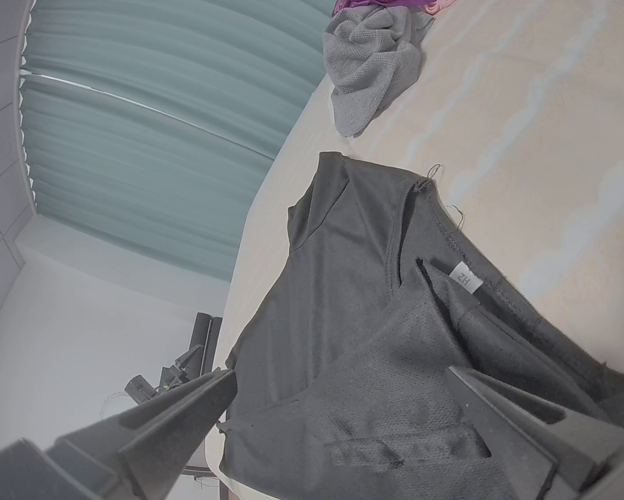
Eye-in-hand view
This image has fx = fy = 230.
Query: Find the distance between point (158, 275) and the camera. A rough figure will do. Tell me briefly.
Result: Somewhere near 227 centimeters.
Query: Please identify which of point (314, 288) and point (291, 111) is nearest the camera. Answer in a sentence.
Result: Point (314, 288) is nearer.
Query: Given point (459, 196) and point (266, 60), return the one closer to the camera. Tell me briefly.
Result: Point (459, 196).
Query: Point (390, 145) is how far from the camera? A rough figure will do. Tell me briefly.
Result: Roughly 23 centimeters from the viewpoint.
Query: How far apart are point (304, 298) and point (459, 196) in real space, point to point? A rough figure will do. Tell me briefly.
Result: About 21 centimeters, straight-line.
